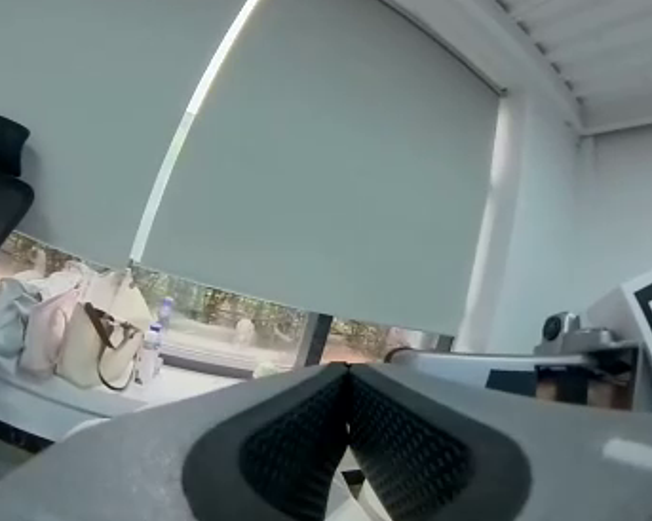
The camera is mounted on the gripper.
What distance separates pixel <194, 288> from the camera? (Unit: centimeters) Approx. 149.0cm.
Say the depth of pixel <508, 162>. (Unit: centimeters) Approx. 164.6cm.
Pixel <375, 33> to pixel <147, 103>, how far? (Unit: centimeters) Approx. 122.3cm.
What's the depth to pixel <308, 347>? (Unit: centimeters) Approx. 135.0cm.
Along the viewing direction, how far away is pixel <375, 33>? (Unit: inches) Approx. 50.2in.
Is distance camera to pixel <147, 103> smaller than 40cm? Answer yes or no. No.
